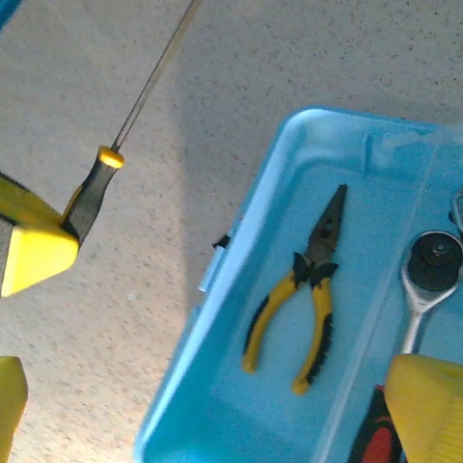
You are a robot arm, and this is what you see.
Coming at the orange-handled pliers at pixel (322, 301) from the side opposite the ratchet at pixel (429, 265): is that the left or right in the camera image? left
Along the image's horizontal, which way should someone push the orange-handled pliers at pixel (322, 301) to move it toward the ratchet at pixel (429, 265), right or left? right
